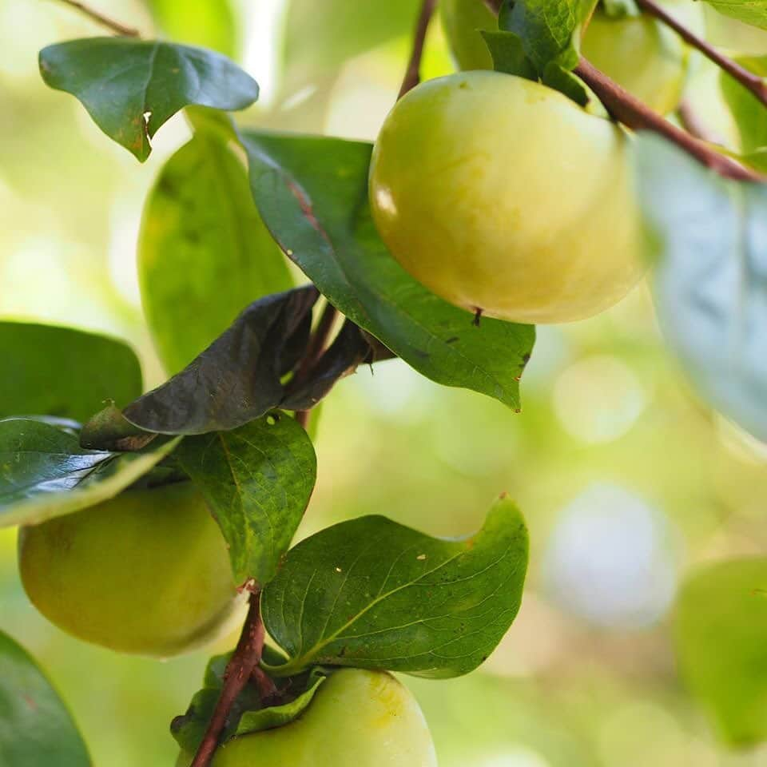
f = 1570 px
Looking at this photo, what's the depth of the spot at pixel (420, 160)? Answer: About 33.8 centimetres
what is distance between the green leaf at (368, 271) and the brown branch at (657, 122) Answer: About 9.4 centimetres
More than 10 centimetres between the camera and the unripe green persimmon at (506, 199)? (Y/N) Answer: Y
